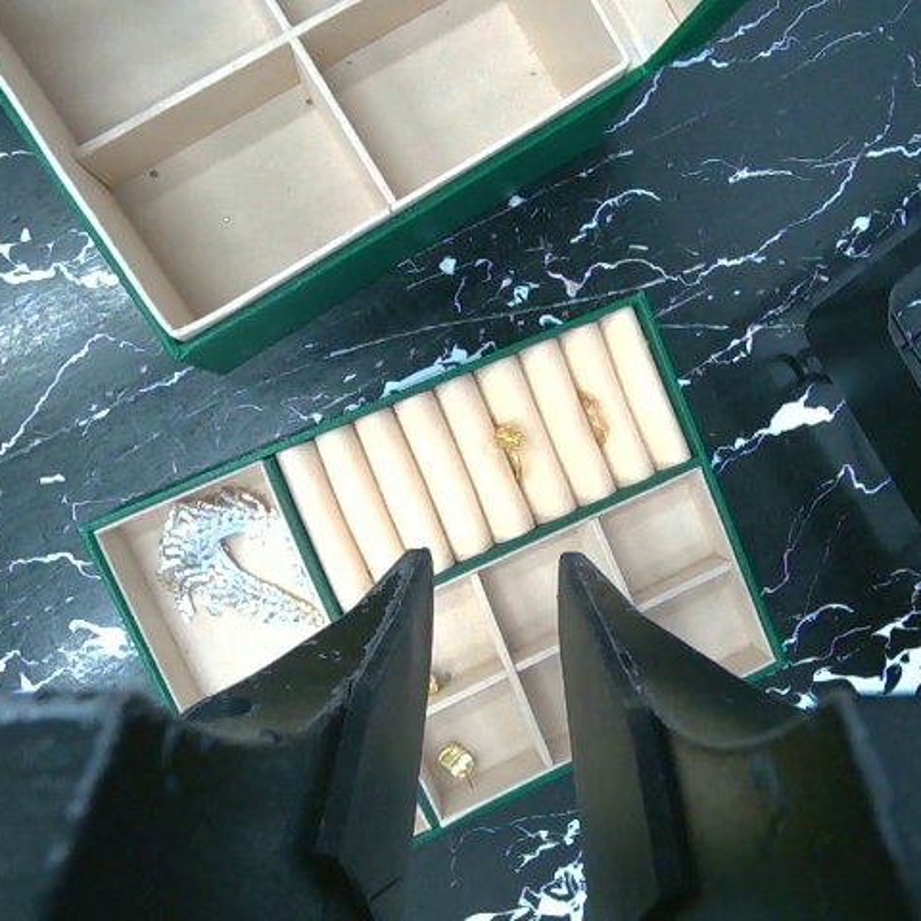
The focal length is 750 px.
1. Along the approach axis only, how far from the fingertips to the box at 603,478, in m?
about 0.096 m
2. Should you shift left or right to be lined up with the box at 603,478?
right
